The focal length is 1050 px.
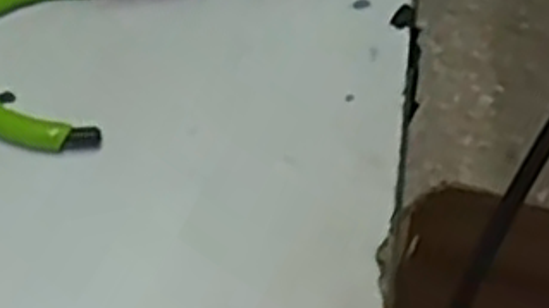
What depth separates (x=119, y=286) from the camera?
302mm

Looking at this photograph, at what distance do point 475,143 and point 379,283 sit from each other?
1.074m

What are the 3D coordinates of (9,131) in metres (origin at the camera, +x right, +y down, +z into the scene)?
(-0.083, -0.007, 0.323)

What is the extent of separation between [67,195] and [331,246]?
0.268 feet

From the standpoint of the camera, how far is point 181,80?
34.8 cm

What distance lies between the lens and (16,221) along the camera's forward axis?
0.307 meters

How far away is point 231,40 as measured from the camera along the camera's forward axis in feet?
1.197

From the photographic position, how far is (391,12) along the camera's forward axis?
0.392 meters

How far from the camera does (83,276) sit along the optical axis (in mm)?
301

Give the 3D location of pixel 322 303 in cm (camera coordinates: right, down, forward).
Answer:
(1.4, 4.3, 30.6)

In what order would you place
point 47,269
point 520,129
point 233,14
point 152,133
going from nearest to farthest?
point 47,269 → point 152,133 → point 233,14 → point 520,129

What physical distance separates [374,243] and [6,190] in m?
0.113

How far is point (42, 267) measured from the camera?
30.0 cm

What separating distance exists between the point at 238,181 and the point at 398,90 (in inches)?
2.70

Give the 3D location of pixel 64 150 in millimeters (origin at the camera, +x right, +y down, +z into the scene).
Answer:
(-65, -1, 323)

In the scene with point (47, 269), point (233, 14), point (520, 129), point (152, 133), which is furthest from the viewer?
point (520, 129)

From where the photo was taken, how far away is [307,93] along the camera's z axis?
0.358m

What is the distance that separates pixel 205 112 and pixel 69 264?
2.81 inches

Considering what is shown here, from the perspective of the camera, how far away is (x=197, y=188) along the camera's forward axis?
1.072 ft

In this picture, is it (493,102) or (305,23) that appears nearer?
(305,23)

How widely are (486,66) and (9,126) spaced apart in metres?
1.245

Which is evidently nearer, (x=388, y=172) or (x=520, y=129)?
(x=388, y=172)
